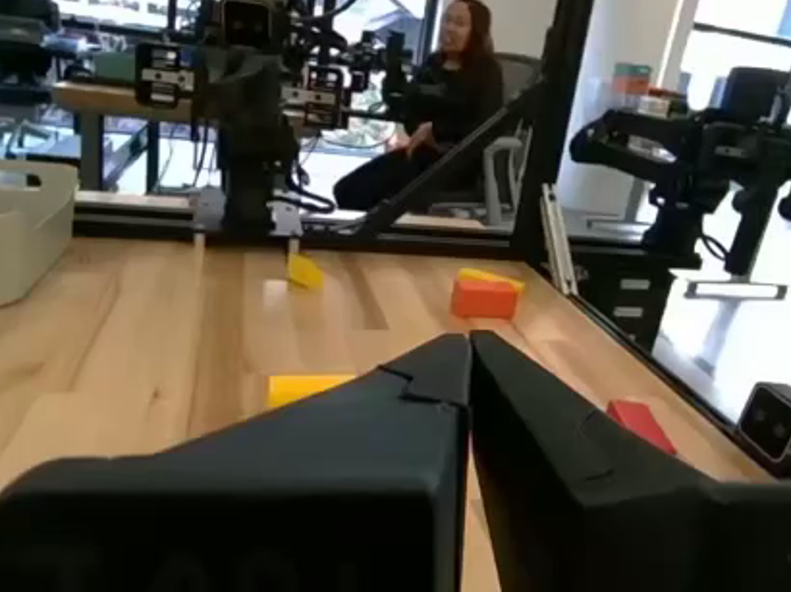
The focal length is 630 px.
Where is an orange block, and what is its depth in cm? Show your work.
Position in the image: (485, 299)
Edge pixels: (452, 297), (517, 300)
Apparent size = √((517 − 452)² + (300 − 297)²) = 65 px
Real size ≈ 6.9 cm
Depth = focal length × real size / apparent size = 630 × 6.9 / 65 = 66.9 cm
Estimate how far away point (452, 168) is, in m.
0.776
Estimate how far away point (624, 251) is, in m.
0.877
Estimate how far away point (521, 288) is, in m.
0.671
